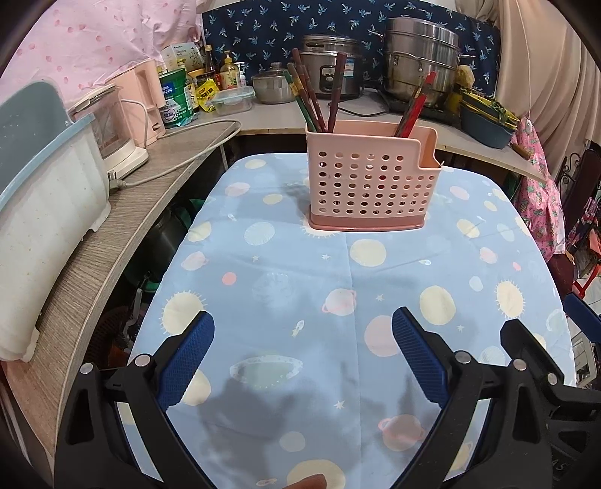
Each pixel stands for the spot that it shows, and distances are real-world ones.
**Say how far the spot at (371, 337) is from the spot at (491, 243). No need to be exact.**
around 28 centimetres

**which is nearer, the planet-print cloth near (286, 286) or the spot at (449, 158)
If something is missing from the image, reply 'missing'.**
the planet-print cloth near (286, 286)

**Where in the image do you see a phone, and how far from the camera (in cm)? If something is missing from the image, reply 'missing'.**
missing

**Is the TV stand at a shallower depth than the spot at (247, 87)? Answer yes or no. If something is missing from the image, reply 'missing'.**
missing

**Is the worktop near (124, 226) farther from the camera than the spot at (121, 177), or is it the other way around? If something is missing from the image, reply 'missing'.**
the spot at (121, 177)

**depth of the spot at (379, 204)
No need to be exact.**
around 30 centimetres

